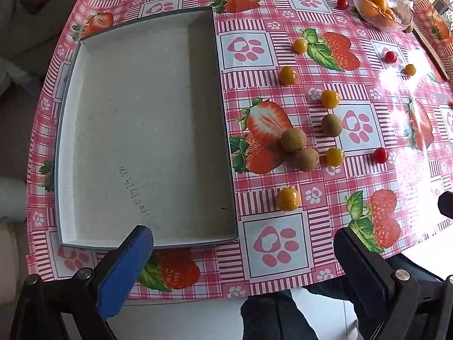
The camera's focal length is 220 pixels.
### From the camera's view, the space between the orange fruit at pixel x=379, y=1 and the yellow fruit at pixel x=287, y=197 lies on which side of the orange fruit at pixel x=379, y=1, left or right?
left

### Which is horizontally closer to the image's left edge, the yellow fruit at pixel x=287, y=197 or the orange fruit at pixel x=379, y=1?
the yellow fruit

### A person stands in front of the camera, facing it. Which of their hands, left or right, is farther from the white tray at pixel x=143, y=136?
left

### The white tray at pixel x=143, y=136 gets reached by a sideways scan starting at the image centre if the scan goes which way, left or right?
left

